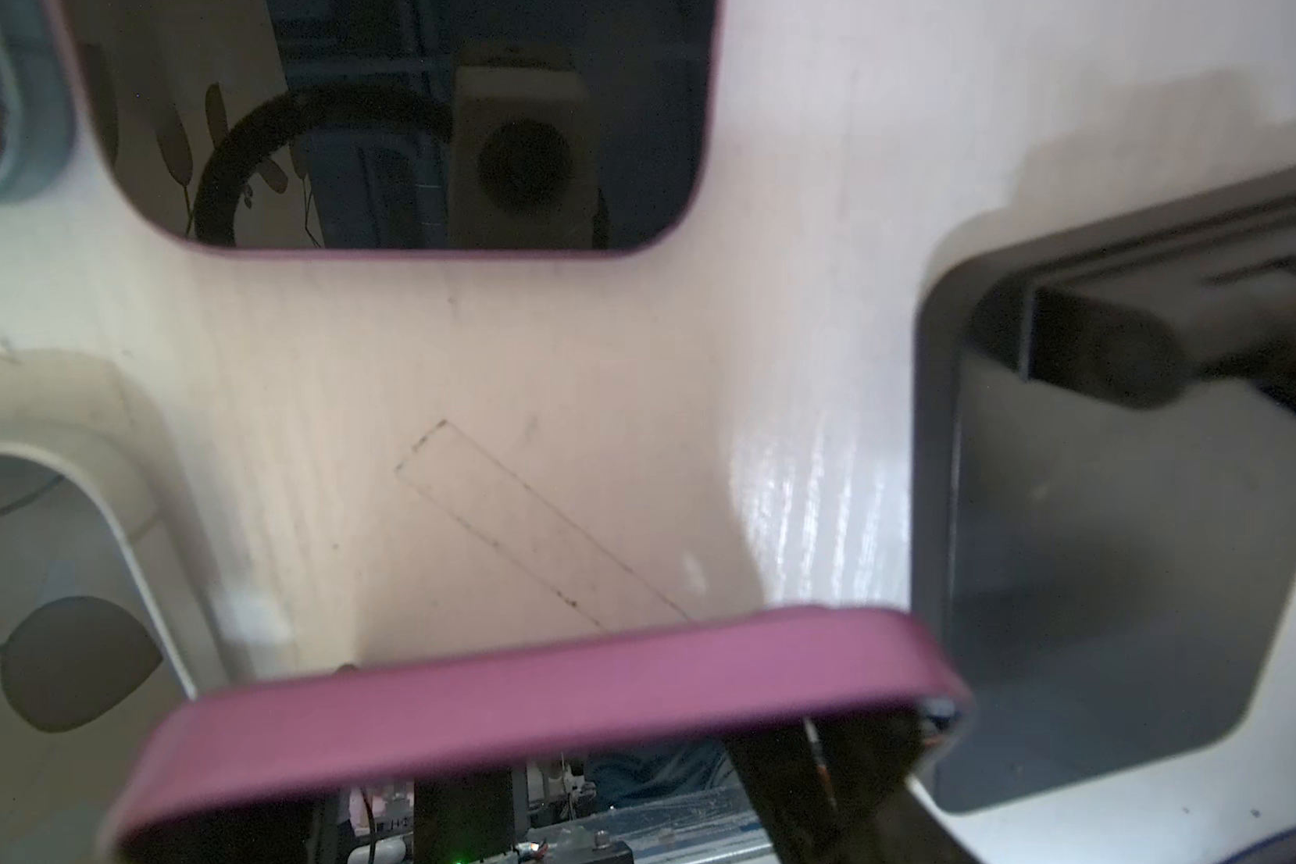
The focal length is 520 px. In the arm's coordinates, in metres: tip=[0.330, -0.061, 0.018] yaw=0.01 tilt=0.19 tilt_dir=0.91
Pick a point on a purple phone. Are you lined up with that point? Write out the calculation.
Purple phone: pixel (817, 763)
Where the gripper would land: (570, 673)
Gap right in the image ~ 0.029 m
Gap up in the image ~ 0.014 m (as if seen from straight overhead; perspective puts the point's pixel below the landing spot)
Image right, in the arm's axes = (cos(yaw), sin(yaw)) = (cos(0.01), sin(0.01)) = (1.000, 0.010)
Image up, in the arm's axes = (-sin(yaw), cos(yaw)) = (-0.010, 1.000)
Move = gap right * image right + gap up * image up = 0.029 * (1.000, 0.010) + 0.014 * (-0.010, 1.000) = (0.029, 0.014) m
New position = tip + move = (0.330, -0.061) + (0.029, 0.014) = (0.359, -0.047) m
Distance to move = sqrt(0.029**2 + 0.014**2) = 0.032 m
Lined up (within 0.02 m)? 0.032 >= 0.02, so no
